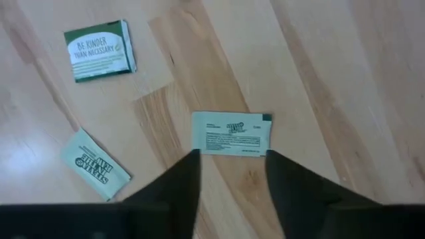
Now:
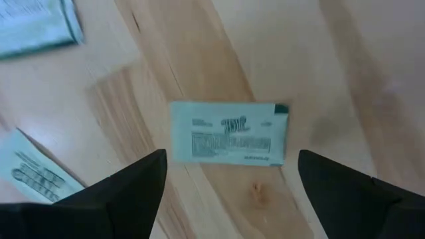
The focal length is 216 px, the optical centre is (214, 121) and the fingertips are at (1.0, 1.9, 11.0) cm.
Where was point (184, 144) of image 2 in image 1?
[201, 141]
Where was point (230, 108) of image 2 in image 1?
[233, 116]
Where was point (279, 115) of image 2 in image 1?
[266, 121]
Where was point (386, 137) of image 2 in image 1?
[337, 137]
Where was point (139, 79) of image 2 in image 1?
[171, 96]
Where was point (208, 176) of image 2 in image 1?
[216, 164]
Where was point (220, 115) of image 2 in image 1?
[226, 121]
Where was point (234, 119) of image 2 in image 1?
[235, 124]
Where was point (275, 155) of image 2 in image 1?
[263, 149]
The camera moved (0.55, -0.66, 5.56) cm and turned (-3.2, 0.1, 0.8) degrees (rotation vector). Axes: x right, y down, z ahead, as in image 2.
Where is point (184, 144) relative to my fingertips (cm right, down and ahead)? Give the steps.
Match in image 1: (201, 141)
Lens distortion: small, but the shift is too small to rely on once the turn is undone
Depth by eye ≈ 12.3 cm
Right of the camera = (x − centre x) × depth / focal length = (184 − 214) × 12.3 / 216 = -1.7 cm
Down from the camera = (y − centre y) × depth / focal length = (144 − 121) × 12.3 / 216 = 1.3 cm
From the fingertips = (right, down, depth) − fingertips = (-1.7, 1.3, 12.3) − (1.0, 1.9, 11.0) = (-2.7, -0.6, 1.3) cm
Between the fingers? maybe
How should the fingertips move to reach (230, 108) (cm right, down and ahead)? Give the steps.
Match in image 1: (233, 116)
Lens distortion: small
Without the rotation = (233, 116) rotated by (3.2, -0.1, -0.8) degrees = (233, 104)
Disparity in y = 104 − 108 = -4 px, too small to triangulate
Depth by eye ≈ 11.5 cm
Right of the camera = (x − centre x) × depth / focal length = (230 − 214) × 11.5 / 216 = 0.9 cm
Down from the camera = (y − centre y) × depth / focal length = (108 − 121) × 11.5 / 216 = -0.7 cm
From the fingertips = (right, down, depth) − fingertips = (0.9, -0.7, 11.5) − (1.0, 1.9, 11.0) = (-0.1, -2.6, 0.5) cm
Between the fingers? no
